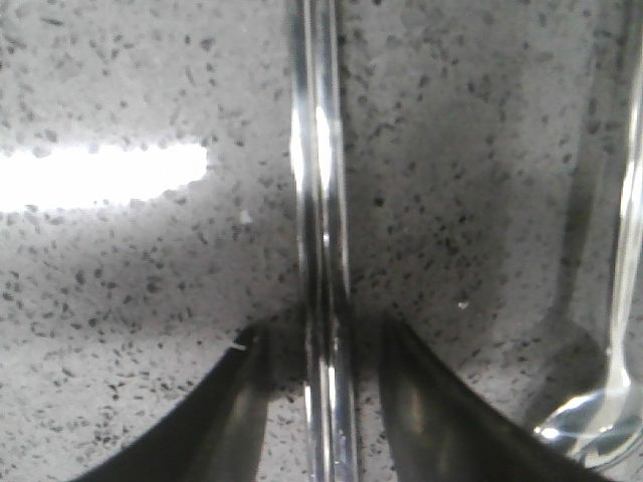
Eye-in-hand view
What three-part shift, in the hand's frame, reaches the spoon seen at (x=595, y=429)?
Right by 7.7 centimeters; down by 3.4 centimeters; forward by 1.7 centimeters
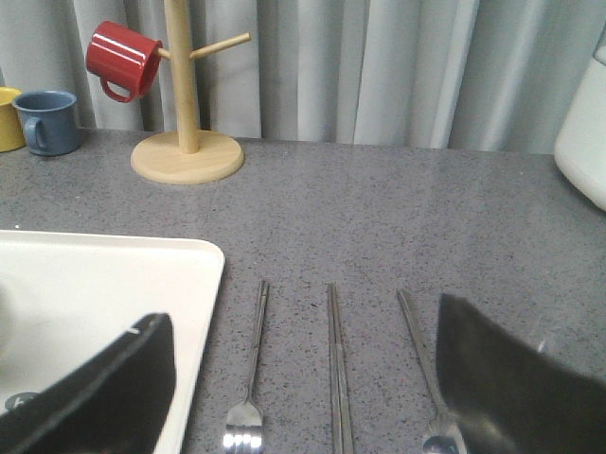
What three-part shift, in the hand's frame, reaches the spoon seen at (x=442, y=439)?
Right by 9.3 centimeters; down by 18.5 centimeters; forward by 15.1 centimeters
